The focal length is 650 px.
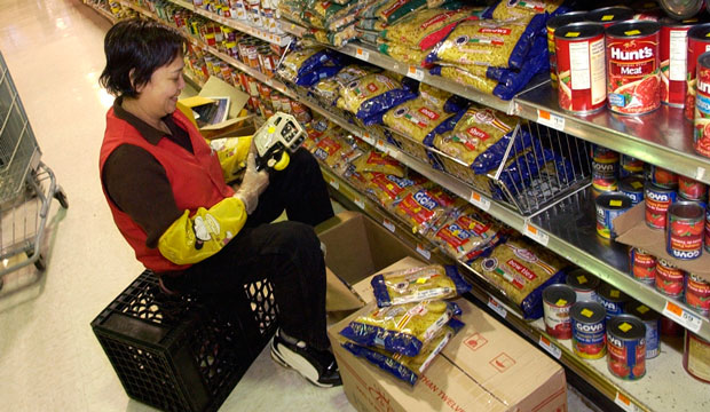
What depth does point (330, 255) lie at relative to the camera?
2.97m

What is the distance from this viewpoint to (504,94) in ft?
6.12

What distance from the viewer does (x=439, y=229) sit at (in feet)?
8.57

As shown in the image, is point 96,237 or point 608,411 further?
point 96,237

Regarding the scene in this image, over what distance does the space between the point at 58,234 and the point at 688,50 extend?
3.77m

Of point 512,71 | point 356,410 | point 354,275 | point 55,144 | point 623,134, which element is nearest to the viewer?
point 623,134

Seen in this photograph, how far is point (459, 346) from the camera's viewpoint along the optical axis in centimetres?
214

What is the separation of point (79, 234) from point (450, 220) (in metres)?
2.54

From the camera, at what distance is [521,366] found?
1990 mm

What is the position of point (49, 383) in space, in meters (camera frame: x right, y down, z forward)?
(-1.34, 0.78, 2.85)

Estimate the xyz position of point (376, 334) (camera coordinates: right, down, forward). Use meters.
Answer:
(0.07, 0.42, 2.12)

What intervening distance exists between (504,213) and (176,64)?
1217mm

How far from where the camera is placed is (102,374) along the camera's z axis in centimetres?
283

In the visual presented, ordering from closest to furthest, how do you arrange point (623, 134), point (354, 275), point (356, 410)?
point (623, 134)
point (356, 410)
point (354, 275)

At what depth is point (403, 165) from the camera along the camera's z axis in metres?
2.97

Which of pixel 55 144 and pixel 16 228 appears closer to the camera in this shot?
pixel 16 228

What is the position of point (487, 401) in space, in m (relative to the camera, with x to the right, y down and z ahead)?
(0.39, 0.57, 1.91)

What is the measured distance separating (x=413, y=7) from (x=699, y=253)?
148cm

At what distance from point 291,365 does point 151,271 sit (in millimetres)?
703

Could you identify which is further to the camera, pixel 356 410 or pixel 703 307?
pixel 356 410

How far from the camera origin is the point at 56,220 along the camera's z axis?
4.28 m

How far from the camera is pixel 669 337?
6.75 feet

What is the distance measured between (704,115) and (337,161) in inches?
83.5
